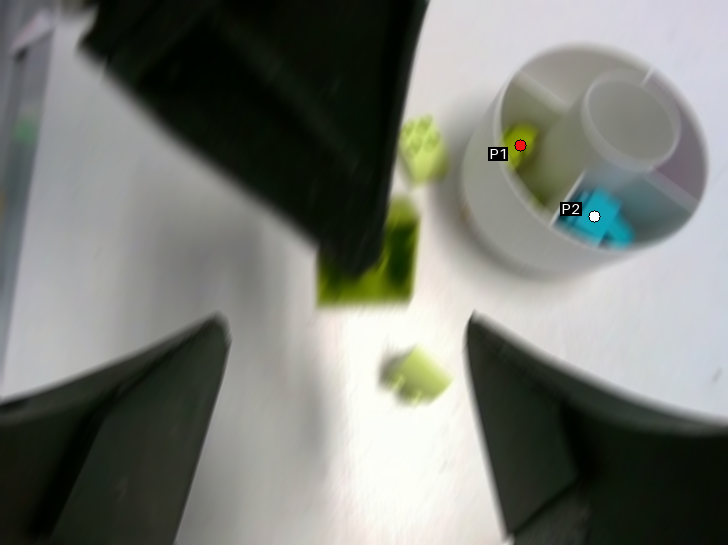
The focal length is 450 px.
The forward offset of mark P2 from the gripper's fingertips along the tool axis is 12 centimetres.
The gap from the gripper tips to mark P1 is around 22 centimetres.
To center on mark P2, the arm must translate right.
